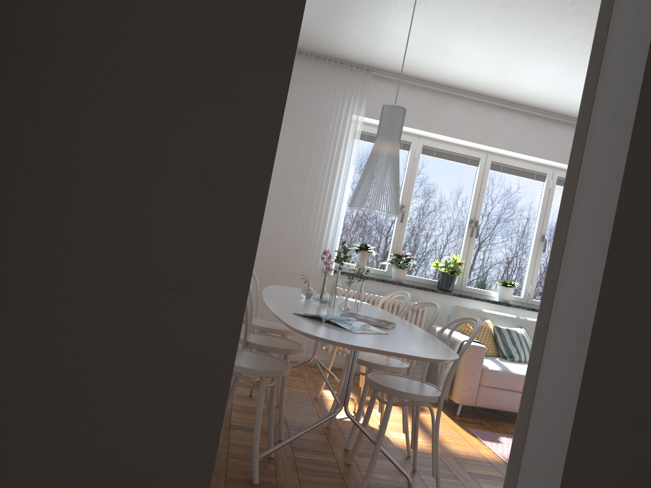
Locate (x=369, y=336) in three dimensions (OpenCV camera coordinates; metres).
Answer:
(0.20, 0.37, 2.52)

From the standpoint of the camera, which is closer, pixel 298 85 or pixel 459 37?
pixel 459 37

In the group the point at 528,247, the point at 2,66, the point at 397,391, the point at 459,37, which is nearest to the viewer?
the point at 2,66

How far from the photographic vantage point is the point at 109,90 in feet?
2.13

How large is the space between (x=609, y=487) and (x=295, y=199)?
15.4ft

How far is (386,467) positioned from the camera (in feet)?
10.2

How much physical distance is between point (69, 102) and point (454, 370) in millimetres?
2414

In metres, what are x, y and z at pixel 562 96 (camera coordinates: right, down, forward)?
(2.16, -1.44, 5.15)

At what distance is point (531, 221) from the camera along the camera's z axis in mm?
6020

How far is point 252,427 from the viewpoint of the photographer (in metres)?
3.33

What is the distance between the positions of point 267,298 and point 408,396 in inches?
39.9

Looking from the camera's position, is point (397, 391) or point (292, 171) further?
point (292, 171)

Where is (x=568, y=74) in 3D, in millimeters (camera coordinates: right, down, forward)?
(1984, -1471, 4610)

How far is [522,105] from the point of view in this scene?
564 centimetres

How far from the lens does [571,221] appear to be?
0.84 m

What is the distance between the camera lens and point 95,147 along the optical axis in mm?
650

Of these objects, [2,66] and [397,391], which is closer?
[2,66]

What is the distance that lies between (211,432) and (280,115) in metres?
0.39

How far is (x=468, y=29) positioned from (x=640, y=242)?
3.83 metres

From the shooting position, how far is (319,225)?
212 inches

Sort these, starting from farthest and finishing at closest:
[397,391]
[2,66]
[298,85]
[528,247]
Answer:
1. [528,247]
2. [298,85]
3. [397,391]
4. [2,66]

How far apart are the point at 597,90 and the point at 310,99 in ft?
15.3

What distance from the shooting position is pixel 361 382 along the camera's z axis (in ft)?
14.2
